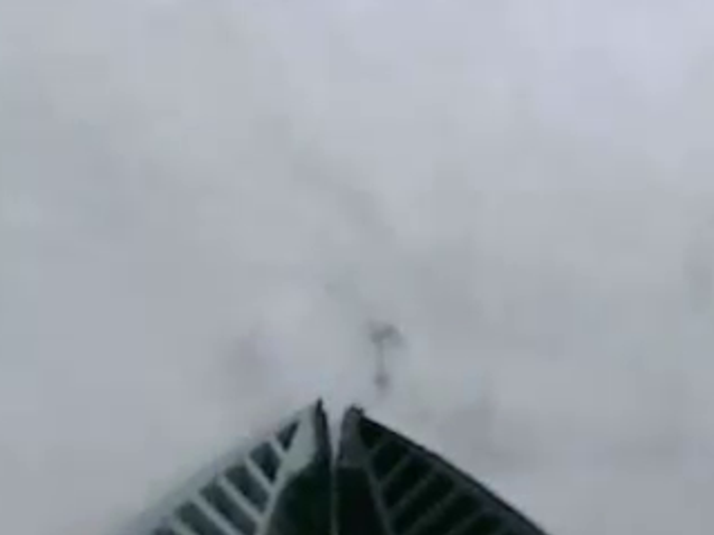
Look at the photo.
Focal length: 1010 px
Could you estimate how far the point at column 515, row 330 is from the camera? (Unit: millimetres) No need to be exact. Digits only. 130
What's the distance to the point at column 245, row 372 from the camera position? (Unit: millimetres) No need to be exact. Digits only. 136
What is the true 3D distance from the point at column 618, row 504 to the point at column 184, row 45? (Unit: millimetres) No need to be exact. Digits only. 82
Estimate how far from the lens the point at column 618, row 504 is. (Unit: millimetres) No need to be exact. Digits only. 131
Determine the distance from the point at column 88, row 97 to the point at column 19, row 34. (Unit: millimetres) No need to be exact. Digits only. 12
